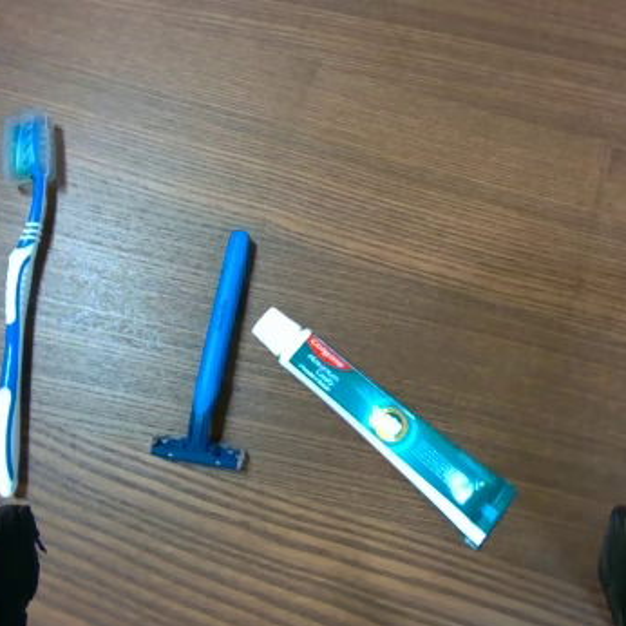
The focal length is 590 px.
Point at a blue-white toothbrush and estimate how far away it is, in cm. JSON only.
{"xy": [26, 156], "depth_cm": 29.0}
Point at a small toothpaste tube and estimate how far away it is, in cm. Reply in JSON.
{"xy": [469, 491], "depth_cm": 26.9}
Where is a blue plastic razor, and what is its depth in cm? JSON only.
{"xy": [196, 449], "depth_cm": 26.7}
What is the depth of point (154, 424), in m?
0.28
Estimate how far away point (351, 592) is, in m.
0.27
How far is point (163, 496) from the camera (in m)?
0.27
